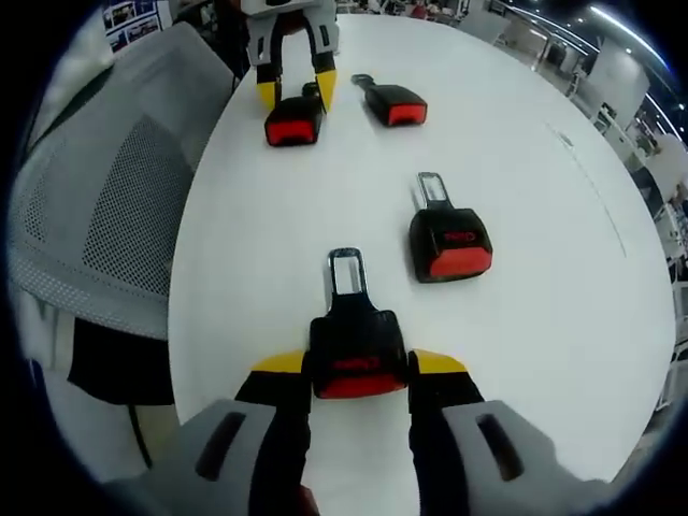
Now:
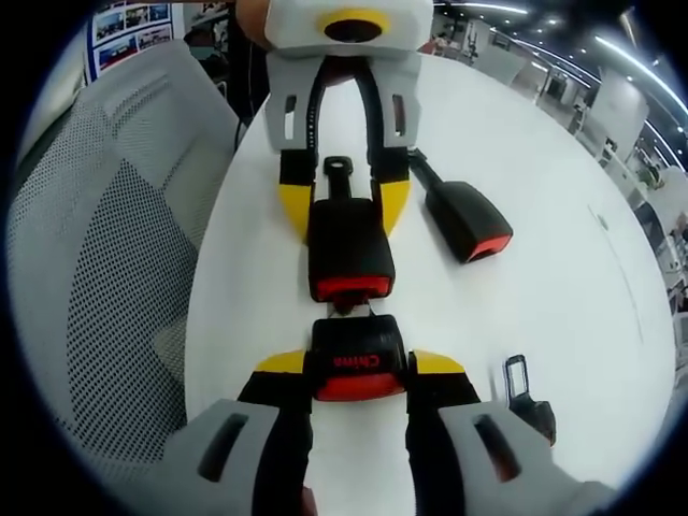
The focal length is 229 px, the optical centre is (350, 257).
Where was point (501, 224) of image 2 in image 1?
[416, 98]
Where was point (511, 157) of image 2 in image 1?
[460, 81]
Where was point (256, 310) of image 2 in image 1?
[241, 162]
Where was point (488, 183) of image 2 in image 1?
[428, 93]
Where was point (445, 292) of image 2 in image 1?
[373, 143]
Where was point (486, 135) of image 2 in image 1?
[439, 68]
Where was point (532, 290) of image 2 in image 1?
[462, 152]
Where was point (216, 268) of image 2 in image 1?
[218, 150]
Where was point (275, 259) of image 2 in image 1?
[257, 137]
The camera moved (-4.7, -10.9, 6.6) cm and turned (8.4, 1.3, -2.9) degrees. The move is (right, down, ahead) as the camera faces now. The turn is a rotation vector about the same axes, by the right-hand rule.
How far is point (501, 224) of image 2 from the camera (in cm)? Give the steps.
Same point in image 1: (416, 98)
Lens distortion: too large to triangulate
Depth ≈ 15.3 cm
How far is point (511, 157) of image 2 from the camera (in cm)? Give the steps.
Same point in image 1: (460, 81)
Lens distortion: too large to triangulate
Depth ≈ 27.9 cm
